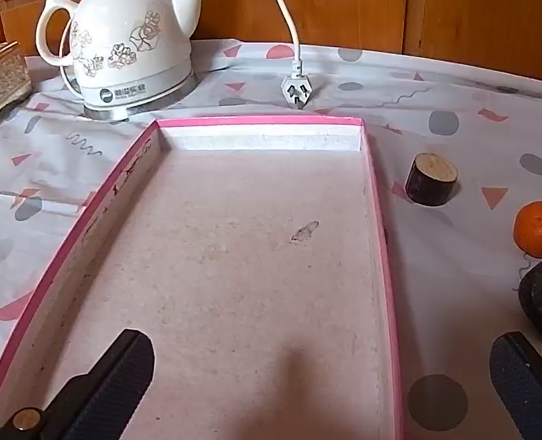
Q: Can you tell me whether pixel <506, 375> or pixel <468, 36> is closer to the camera?
A: pixel <506, 375>
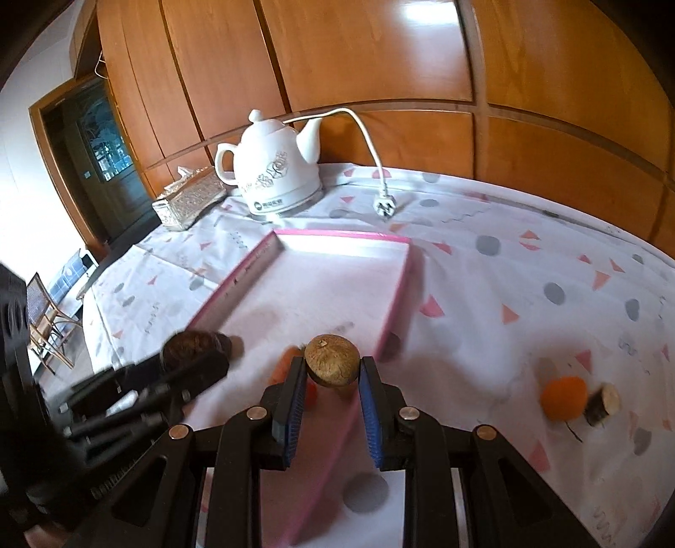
Q: Can you tell me whether pixel <303, 193> or pixel <288, 282> is closer to the camera?
A: pixel <288, 282>
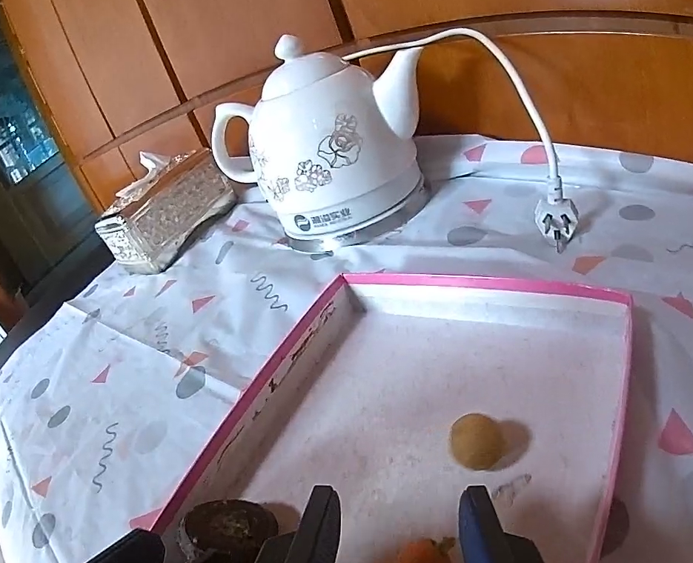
Q: Can you tell me whether pixel <628, 472> or pixel <365, 330> is closer to the camera?
A: pixel <628, 472>
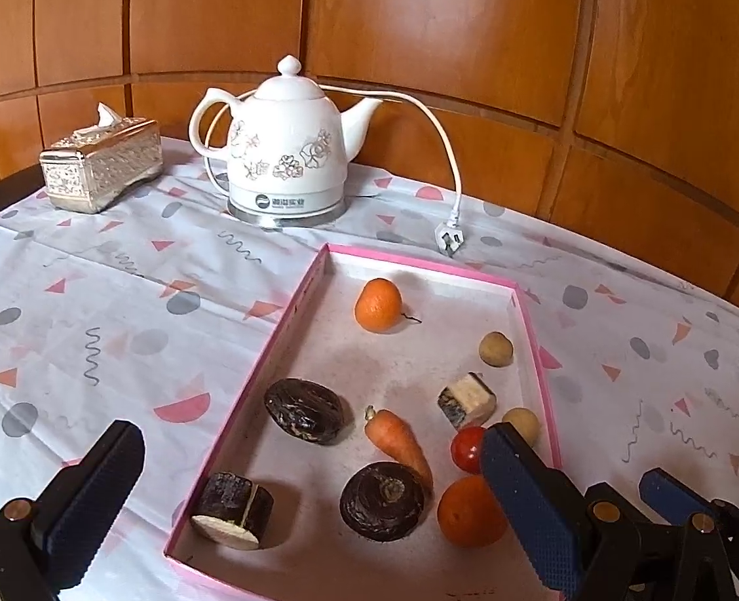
Q: Can you tell me whether pixel <10, 484> or pixel <280, 90> is closer to the camera?
A: pixel <10, 484>
